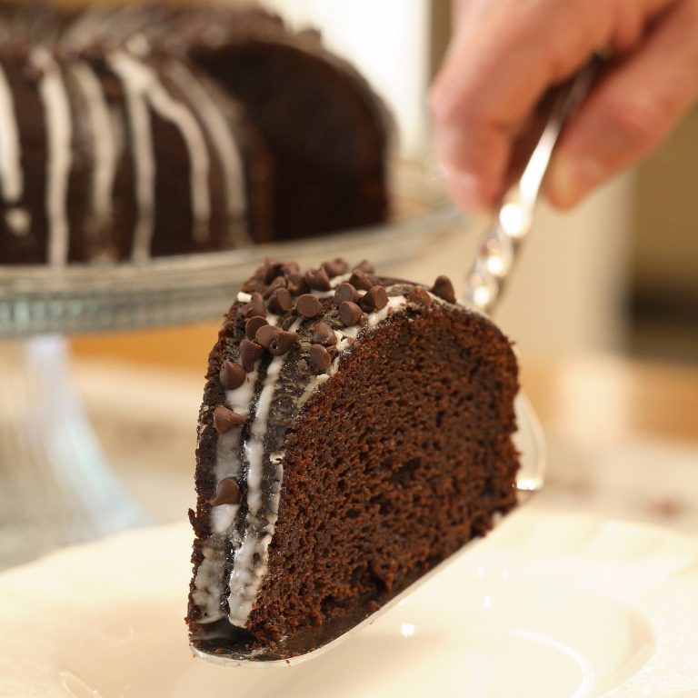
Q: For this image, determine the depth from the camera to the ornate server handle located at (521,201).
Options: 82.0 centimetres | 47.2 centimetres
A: 47.2 centimetres
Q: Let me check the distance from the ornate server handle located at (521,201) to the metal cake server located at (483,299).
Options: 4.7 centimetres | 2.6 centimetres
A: 4.7 centimetres
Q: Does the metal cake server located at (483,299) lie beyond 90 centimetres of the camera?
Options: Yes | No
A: No
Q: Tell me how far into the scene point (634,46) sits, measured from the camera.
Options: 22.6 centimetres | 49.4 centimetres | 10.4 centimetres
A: 49.4 centimetres
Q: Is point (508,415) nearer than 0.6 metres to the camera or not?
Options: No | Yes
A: Yes
